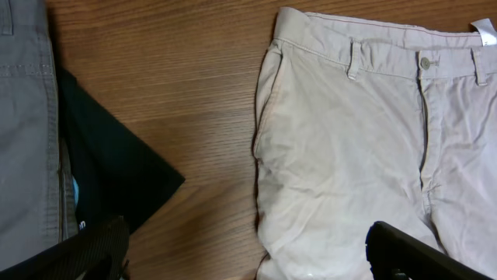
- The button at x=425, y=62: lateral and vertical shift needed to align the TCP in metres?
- right: 0.253 metres and up: 0.015 metres
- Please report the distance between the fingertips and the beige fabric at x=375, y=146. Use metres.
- 0.309 metres
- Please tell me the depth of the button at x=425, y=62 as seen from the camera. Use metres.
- 0.361 metres
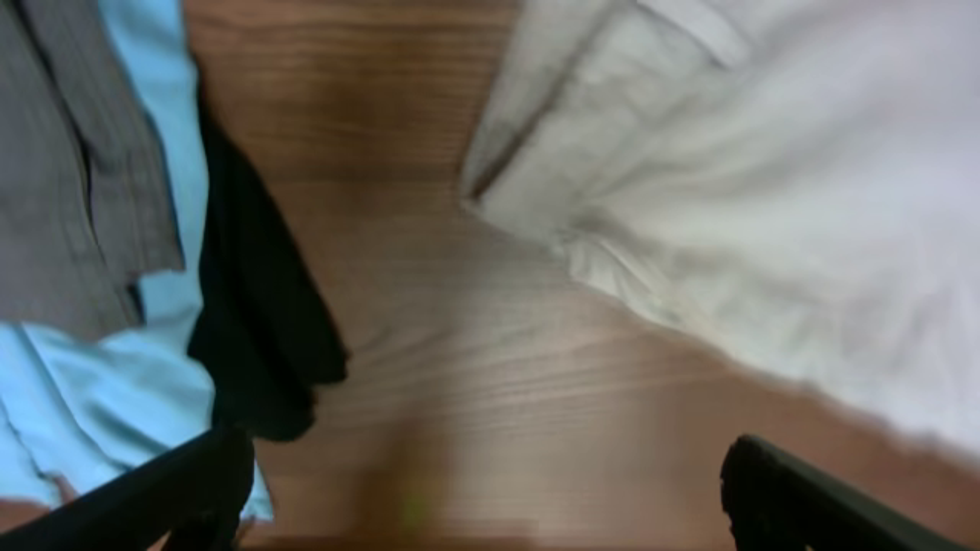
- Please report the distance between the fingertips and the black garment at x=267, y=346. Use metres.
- 0.198 metres
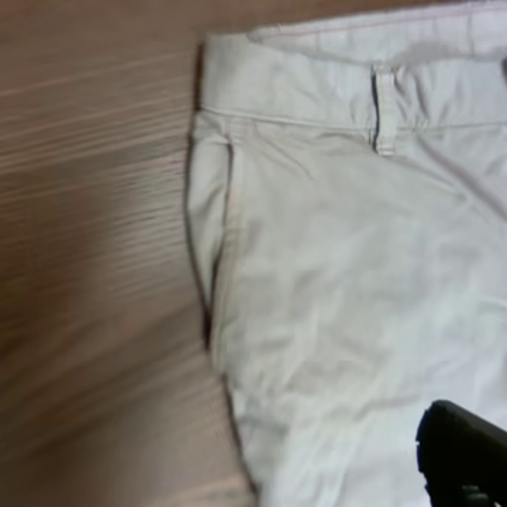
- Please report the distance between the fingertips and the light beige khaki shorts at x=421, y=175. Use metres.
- 0.266 metres
